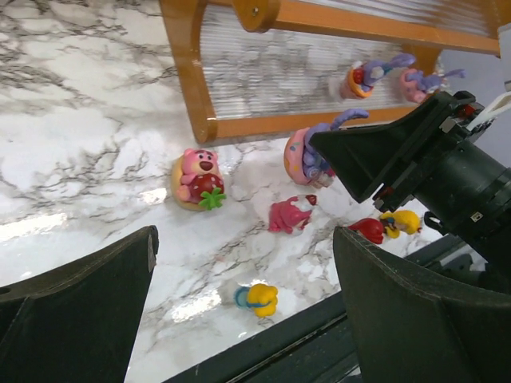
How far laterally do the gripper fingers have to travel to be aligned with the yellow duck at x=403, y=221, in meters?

0.22 m right.

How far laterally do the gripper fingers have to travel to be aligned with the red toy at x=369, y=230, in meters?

0.15 m right.

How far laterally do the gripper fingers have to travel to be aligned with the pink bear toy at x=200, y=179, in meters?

0.05 m left.

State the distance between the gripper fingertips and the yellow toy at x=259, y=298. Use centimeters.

About 17 cm.

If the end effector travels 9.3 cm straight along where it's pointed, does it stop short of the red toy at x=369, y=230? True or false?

True.

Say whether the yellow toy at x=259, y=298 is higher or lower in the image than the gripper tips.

Lower.

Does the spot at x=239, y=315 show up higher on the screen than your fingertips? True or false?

False.

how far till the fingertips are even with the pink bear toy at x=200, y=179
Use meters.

About 0.12 m.

